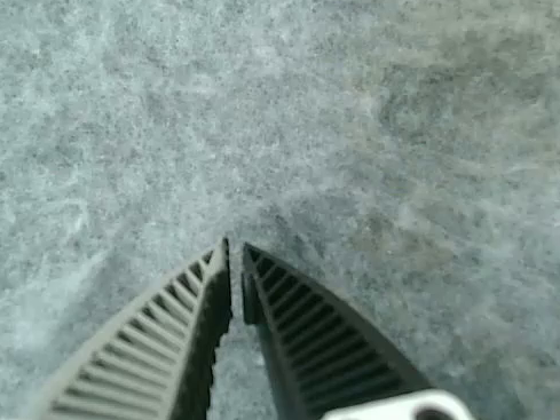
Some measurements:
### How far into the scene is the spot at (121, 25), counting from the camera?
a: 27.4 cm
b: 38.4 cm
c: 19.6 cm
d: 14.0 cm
d

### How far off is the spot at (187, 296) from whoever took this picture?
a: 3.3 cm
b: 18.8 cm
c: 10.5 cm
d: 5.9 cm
c

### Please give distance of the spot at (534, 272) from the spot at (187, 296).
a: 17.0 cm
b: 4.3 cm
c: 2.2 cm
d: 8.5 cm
d

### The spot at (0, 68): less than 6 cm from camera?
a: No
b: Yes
a

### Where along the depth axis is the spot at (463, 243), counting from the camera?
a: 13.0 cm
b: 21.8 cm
a

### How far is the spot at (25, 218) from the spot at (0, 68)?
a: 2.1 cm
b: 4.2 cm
b

